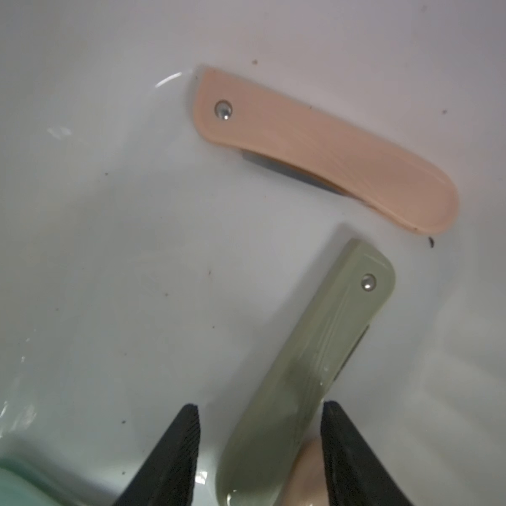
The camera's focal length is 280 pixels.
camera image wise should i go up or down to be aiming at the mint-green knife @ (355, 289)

Up

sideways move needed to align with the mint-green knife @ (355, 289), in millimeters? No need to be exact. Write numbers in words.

Right thirty-eight millimetres

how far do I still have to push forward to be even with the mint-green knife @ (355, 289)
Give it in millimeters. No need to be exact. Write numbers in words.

Twenty-three millimetres

